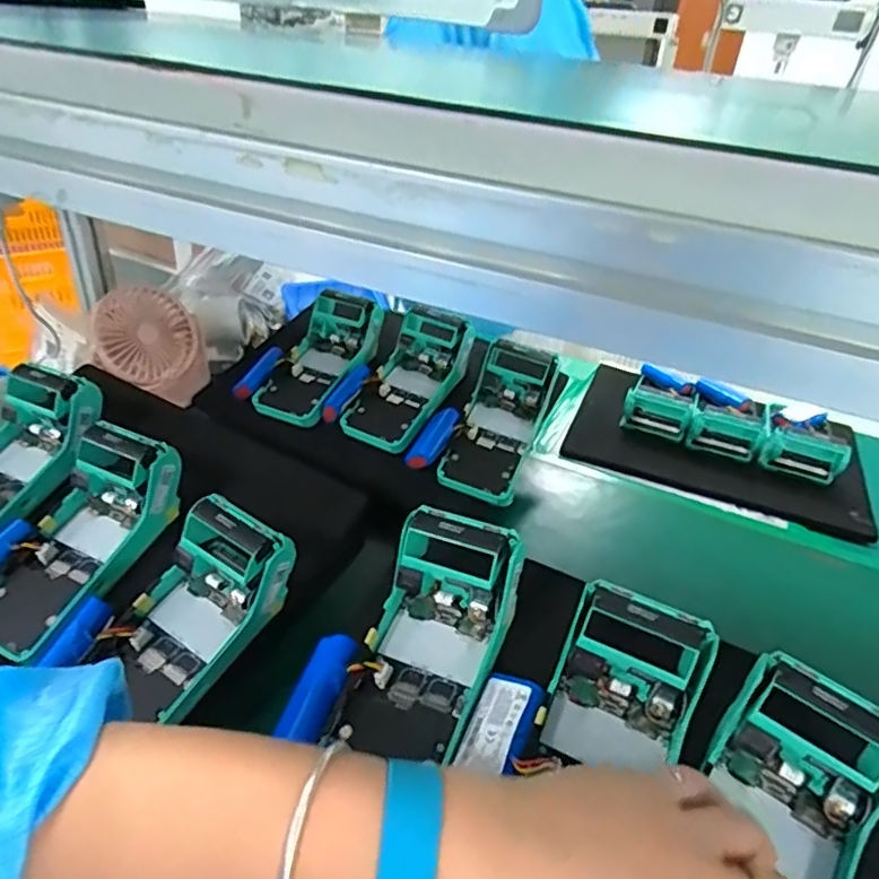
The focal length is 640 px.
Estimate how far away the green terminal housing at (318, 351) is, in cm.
71.8
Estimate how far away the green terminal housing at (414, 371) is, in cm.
68.7
